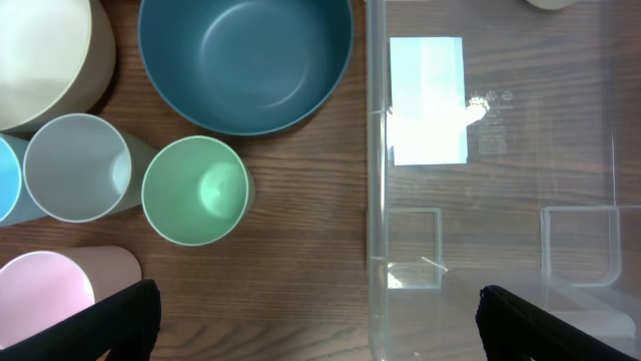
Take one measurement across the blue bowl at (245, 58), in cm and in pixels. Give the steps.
Physical size ≈ 15.5 cm
Opposite edges: (145, 67), (346, 67)
Apparent size = 346 − 145 = 201 px
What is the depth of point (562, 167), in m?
0.315
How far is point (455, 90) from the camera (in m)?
0.313
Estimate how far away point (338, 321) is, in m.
0.312
